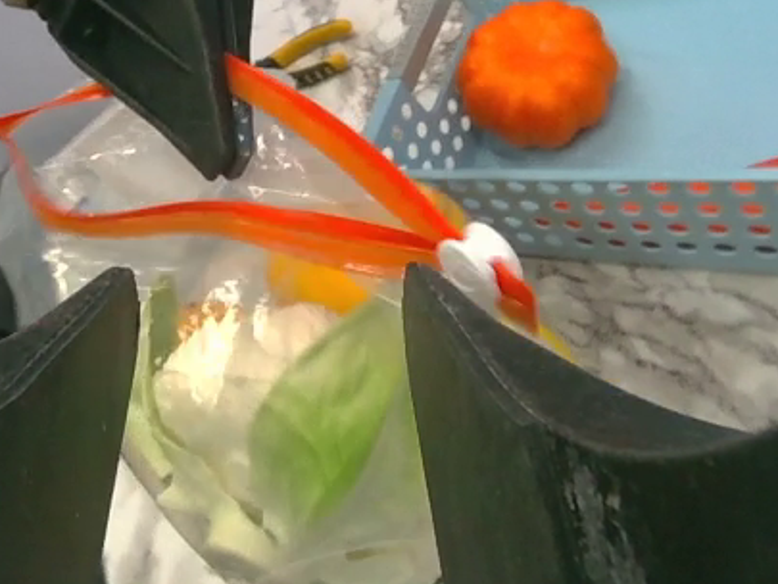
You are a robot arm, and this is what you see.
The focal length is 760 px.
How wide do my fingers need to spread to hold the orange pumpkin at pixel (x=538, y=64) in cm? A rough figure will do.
Around 8 cm, I'd say.

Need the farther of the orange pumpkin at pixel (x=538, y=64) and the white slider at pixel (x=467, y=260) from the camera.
I think the orange pumpkin.

